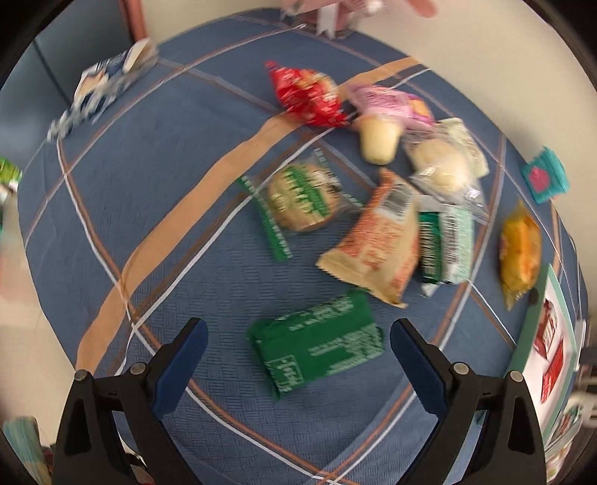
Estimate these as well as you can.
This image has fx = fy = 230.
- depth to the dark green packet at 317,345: 12.3 centimetres
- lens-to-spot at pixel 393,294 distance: 14.4 centimetres
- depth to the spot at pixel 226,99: 19.8 centimetres
